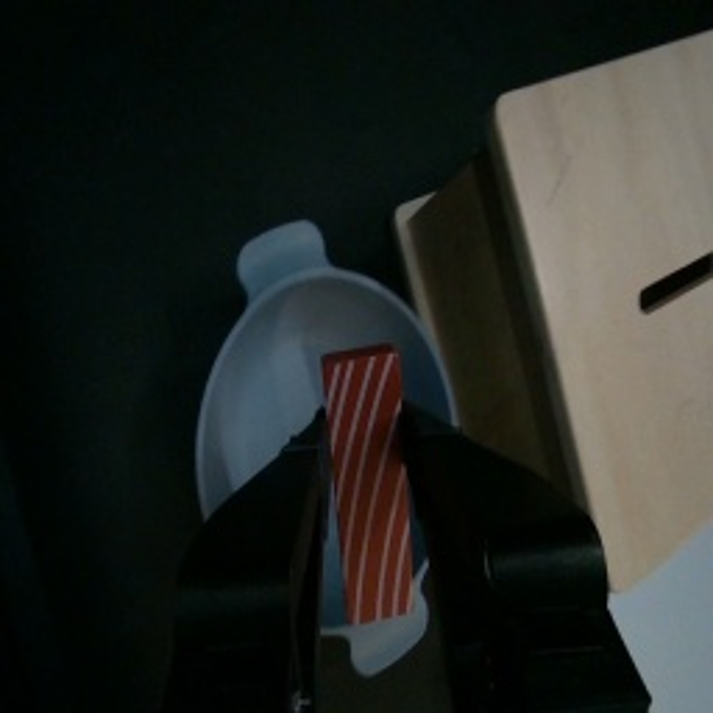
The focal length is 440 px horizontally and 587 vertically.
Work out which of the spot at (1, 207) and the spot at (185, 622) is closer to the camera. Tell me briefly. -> The spot at (185, 622) is closest.
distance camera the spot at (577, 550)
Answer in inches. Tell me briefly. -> It's roughly 2.8 in from the lens.
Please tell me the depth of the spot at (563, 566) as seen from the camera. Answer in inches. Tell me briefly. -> 2.8 in or so.
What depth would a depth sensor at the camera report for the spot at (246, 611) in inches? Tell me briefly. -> 2.7 in or so.
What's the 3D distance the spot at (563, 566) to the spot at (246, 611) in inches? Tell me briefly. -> roughly 2.0 in
